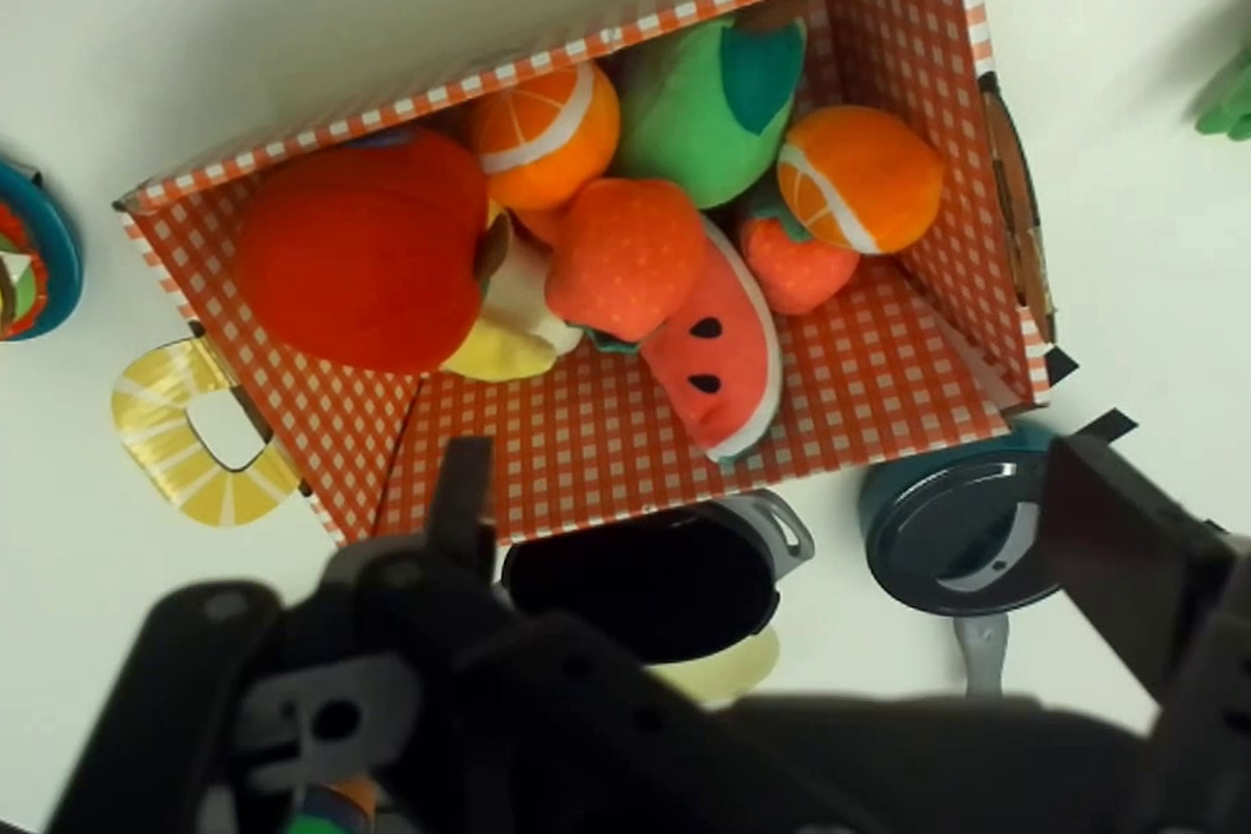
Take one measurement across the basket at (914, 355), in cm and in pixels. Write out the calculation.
Real span ≈ 26.4 cm
Edge pixels: (208, 342), (1021, 154)
Span in pixels = √((1021 − 208)² + (342 − 154)²) = 834 px
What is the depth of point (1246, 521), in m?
0.54
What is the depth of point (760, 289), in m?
0.40
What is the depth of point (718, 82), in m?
0.32
